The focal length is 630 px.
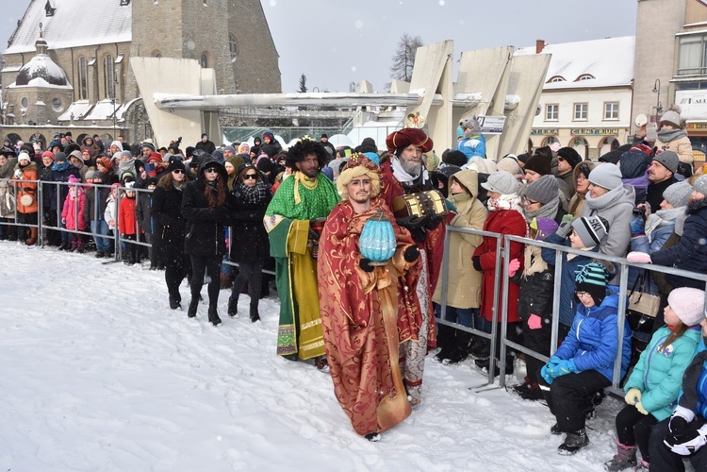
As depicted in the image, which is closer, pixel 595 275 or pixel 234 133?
pixel 595 275

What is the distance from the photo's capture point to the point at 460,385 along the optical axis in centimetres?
527

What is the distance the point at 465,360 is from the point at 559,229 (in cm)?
187

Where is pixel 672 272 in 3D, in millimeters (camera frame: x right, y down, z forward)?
(1847, 210, 3676)

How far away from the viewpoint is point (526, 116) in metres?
25.7

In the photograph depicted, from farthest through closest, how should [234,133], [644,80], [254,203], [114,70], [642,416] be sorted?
[114,70], [644,80], [234,133], [254,203], [642,416]

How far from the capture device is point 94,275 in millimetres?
8922

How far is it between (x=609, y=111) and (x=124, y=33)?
138ft

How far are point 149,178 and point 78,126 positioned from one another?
54324 millimetres

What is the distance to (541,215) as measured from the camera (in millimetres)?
5160

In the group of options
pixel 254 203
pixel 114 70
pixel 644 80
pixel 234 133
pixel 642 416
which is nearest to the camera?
pixel 642 416

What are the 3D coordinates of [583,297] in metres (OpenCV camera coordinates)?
(1.50, 0.40, 4.12)

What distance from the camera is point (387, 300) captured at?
4395mm

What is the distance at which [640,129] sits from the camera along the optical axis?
30.1 feet

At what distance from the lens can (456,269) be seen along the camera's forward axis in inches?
223

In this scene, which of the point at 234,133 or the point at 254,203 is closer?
the point at 254,203

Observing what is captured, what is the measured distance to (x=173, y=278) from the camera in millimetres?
7328

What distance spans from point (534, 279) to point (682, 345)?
1374mm

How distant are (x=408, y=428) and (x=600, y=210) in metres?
2.06

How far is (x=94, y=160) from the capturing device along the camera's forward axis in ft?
42.0

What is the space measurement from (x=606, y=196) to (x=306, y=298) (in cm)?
260

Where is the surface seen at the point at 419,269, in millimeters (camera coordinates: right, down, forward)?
(482, 243, 4605)

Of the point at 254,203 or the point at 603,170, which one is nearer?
the point at 603,170
